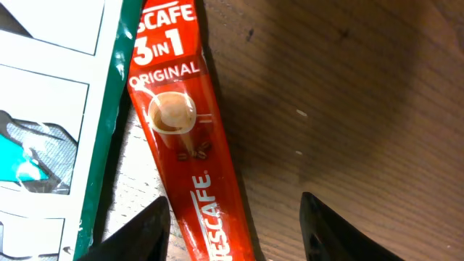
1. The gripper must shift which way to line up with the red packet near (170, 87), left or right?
Left.
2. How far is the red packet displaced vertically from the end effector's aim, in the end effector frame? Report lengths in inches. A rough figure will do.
That's 2 inches up, gripper frame.
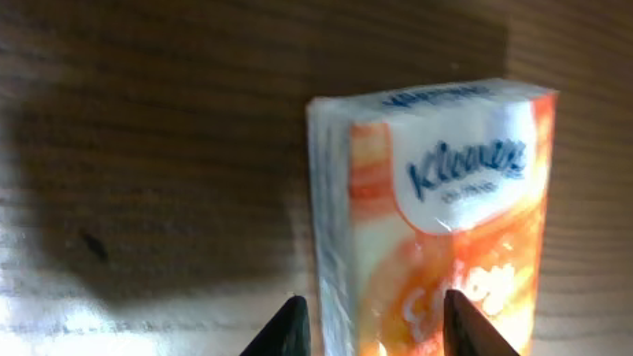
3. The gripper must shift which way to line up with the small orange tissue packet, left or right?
Right.
